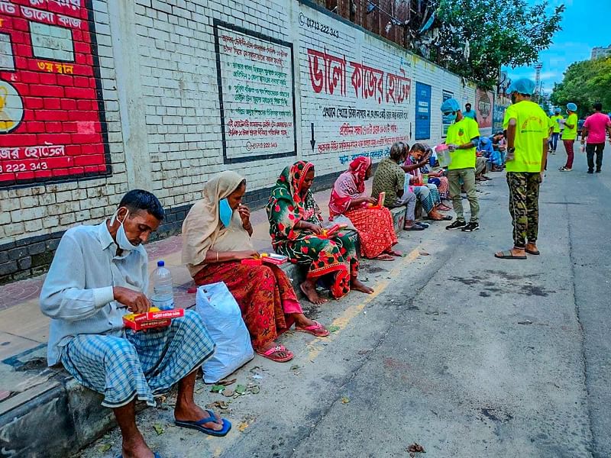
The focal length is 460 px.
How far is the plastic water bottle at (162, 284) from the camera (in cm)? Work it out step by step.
Endpoints: (158, 260), (163, 309)
Physical span ≈ 36.6 cm
Span in the image = √((163 - 158)² + (309 - 260)²) = 49 px
Distance = focal length × physical span / span in the image = 460 × 36.6 / 49 = 343.6 cm
